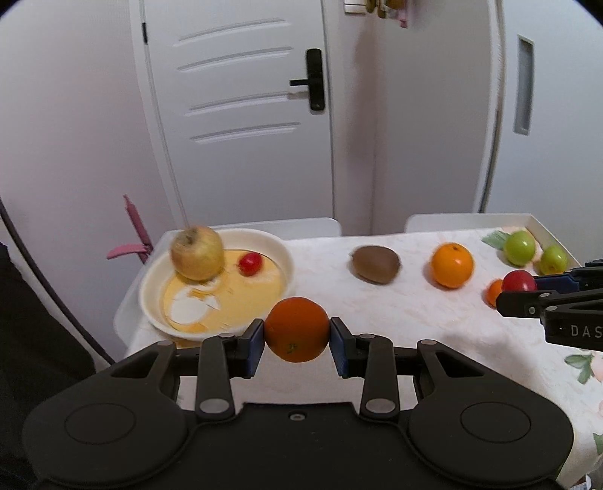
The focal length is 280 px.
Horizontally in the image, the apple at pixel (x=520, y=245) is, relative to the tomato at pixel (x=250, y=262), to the right.
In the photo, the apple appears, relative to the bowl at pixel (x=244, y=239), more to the right.
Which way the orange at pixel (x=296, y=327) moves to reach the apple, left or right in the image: right.
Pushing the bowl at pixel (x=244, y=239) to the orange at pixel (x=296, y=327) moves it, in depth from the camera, closer
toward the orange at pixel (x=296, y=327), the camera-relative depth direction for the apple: closer
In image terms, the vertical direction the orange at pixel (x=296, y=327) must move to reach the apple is up.
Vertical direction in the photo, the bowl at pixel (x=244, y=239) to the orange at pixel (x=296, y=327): down.
